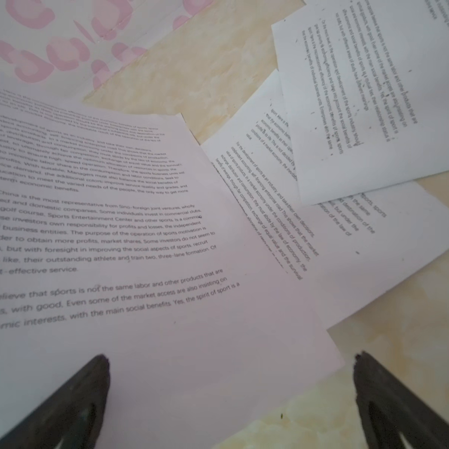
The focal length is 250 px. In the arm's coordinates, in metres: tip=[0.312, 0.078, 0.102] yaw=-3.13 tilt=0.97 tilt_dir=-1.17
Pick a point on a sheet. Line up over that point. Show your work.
Sheet: pixel (350, 245)
Going straight down, the gripper lands at: (292, 356)
Error right in the picture ≈ 0.047 m
Error up in the picture ≈ 0.065 m
Picture right, in the arm's axes = (cos(yaw), sin(yaw)) = (cos(-3.13), sin(-3.13)) = (-1.000, -0.012)
Picture up, in the arm's axes = (-sin(yaw), cos(yaw)) = (0.012, -1.000)
Move = error right * picture right + error up * picture up = 0.047 * (-1.000, -0.012) + 0.065 * (0.012, -1.000) = (-0.046, -0.066) m
Target = tip + move = (0.312, 0.078) + (-0.046, -0.066) = (0.266, 0.012) m
Distance to move = sqrt((-0.046)^2 + (-0.066)^2) = 0.080 m
Already lined up (within 0.02 m)? 0.080 >= 0.02, so no
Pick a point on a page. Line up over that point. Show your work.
Page: pixel (424, 88)
Going straight down, the gripper lands at: (292, 356)
Error right in the picture ≈ 0.116 m
Error up in the picture ≈ 0.169 m
Picture right, in the arm's axes = (cos(yaw), sin(yaw)) = (cos(-3.13), sin(-3.13)) = (-1.000, -0.012)
Picture up, in the arm's axes = (-sin(yaw), cos(yaw)) = (0.012, -1.000)
Move = error right * picture right + error up * picture up = 0.116 * (-1.000, -0.012) + 0.169 * (0.012, -1.000) = (-0.114, -0.170) m
Target = tip + move = (0.312, 0.078) + (-0.114, -0.170) = (0.198, -0.092) m
Distance to move = sqrt((-0.114)^2 + (-0.170)^2) = 0.205 m
Already lined up (within 0.02 m)? 0.205 >= 0.02, so no
